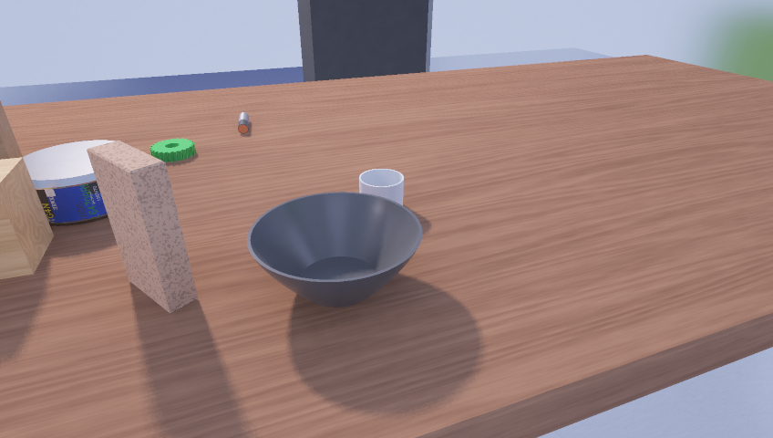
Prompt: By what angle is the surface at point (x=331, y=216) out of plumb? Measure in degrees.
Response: About 34 degrees.

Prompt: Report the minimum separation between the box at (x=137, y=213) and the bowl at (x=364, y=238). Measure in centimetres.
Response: About 3.1 cm.

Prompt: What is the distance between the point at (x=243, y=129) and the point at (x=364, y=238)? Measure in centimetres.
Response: About 26.8 cm.

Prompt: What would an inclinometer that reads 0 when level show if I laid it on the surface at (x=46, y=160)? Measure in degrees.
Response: About 0 degrees.

